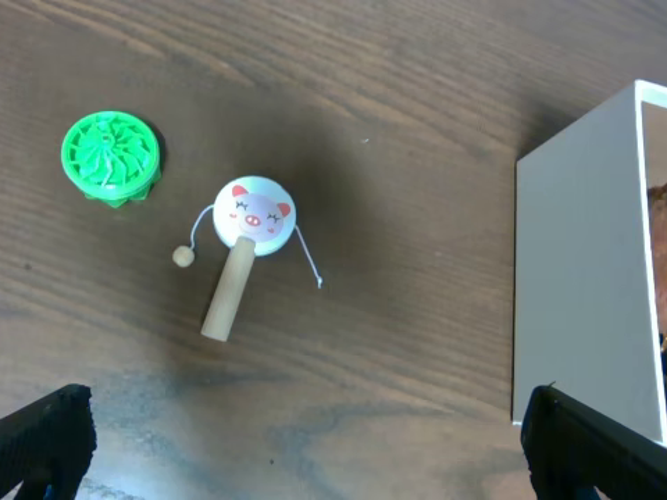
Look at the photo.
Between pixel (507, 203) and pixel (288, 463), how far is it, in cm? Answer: Approximately 23.1 centimeters.
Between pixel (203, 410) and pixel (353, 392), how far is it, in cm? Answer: Approximately 8.6 centimeters.
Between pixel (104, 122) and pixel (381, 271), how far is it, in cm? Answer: Approximately 18.6 centimeters.
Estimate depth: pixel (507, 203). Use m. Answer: 0.335 meters, roughly.
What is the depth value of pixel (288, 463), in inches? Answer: The camera is 9.7 inches from pixel (288, 463).
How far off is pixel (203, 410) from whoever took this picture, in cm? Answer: That's 24.2 centimeters.
